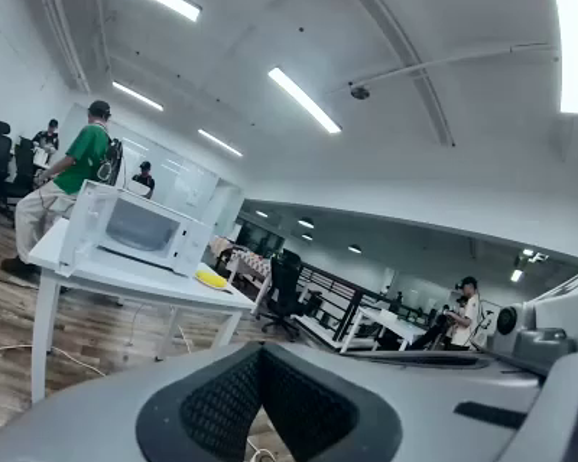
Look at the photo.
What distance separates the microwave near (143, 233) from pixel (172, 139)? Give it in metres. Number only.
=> 5.38
